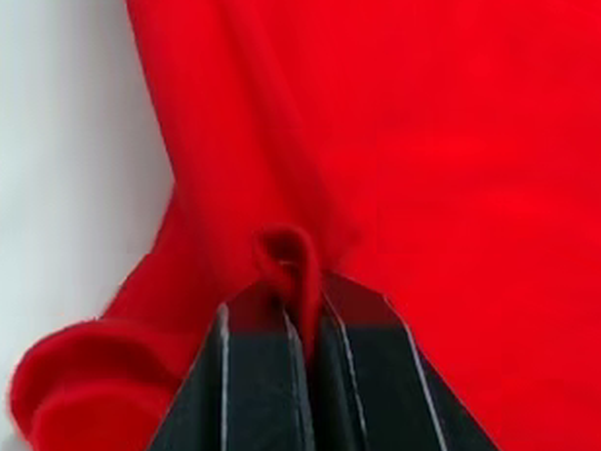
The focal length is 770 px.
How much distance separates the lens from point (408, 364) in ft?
0.239

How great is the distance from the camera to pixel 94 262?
0.171 meters

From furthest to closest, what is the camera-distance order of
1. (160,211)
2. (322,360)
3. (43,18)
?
(43,18) > (160,211) > (322,360)

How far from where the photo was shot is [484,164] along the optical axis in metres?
0.192

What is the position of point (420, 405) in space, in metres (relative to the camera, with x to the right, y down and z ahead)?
(0.011, 0.016, 0.069)

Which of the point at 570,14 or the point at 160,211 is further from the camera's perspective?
the point at 570,14

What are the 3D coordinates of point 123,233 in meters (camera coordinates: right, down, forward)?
(-0.041, 0.002, 0.176)

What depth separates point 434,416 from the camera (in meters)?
0.068

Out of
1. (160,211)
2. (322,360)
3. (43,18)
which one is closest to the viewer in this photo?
(322,360)

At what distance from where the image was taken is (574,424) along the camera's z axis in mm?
150

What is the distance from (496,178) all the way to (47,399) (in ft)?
0.379

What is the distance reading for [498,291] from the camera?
0.169 m

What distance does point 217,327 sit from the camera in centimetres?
7.7

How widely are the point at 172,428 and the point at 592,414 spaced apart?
0.111 metres

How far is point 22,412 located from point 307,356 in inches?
3.24

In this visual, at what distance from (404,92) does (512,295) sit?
0.064m

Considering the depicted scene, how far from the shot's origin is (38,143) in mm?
194

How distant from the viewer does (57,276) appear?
16.8cm

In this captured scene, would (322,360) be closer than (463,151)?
Yes

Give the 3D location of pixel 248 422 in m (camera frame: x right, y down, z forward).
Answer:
(-0.004, 0.017, 0.065)

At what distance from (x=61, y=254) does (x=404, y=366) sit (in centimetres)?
11.8

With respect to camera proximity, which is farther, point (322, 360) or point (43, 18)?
point (43, 18)

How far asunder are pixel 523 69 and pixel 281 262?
0.151 meters
